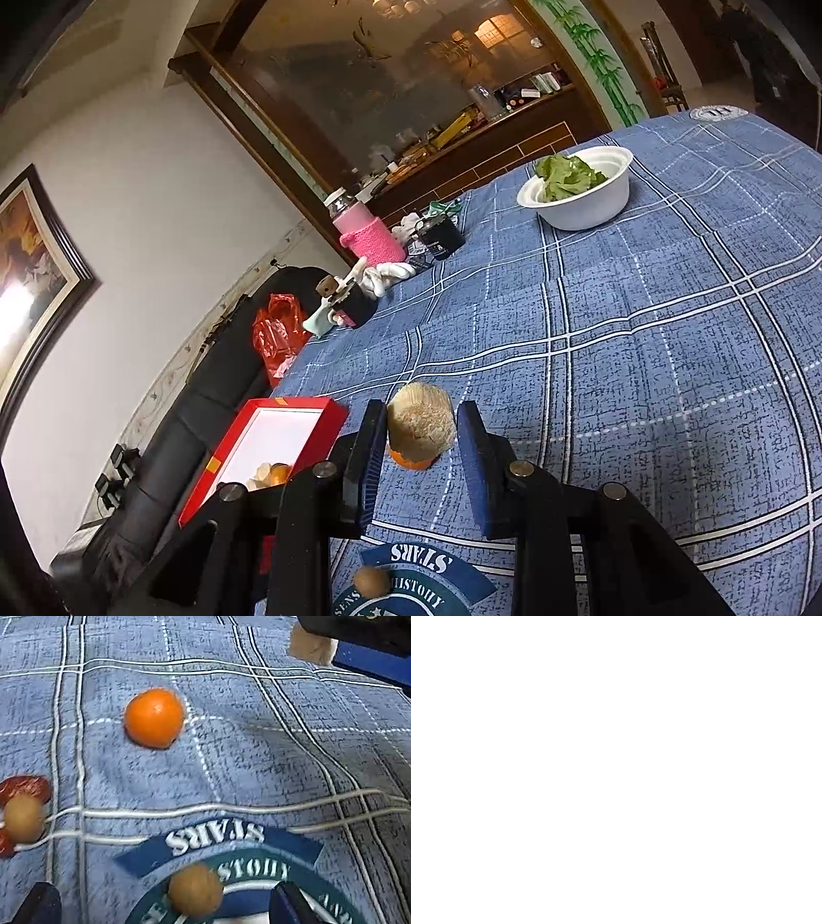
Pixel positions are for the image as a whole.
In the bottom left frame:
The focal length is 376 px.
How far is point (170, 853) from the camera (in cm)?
17.3
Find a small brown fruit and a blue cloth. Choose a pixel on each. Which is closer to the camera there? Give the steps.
Small brown fruit: at (196, 888), depth ≈ 14.6 cm
Blue cloth: at (244, 767), depth ≈ 21.5 cm
Compare the depths: 14.6 < 21.5
Answer: small brown fruit
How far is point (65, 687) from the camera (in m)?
0.258
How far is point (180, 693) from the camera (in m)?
0.261
